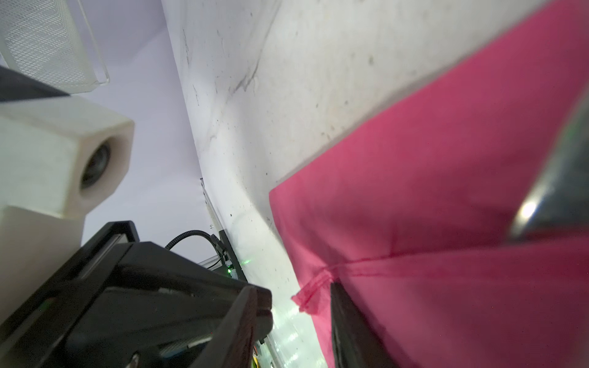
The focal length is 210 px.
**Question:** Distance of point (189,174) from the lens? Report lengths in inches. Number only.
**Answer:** 22.4

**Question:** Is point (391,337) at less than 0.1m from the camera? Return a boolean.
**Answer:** true

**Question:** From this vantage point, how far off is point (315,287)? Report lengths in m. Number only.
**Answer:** 0.104

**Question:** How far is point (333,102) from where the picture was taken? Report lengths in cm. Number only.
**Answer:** 6.8

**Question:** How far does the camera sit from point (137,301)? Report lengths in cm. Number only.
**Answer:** 8.8

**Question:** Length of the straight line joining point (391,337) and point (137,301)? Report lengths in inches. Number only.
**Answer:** 4.0

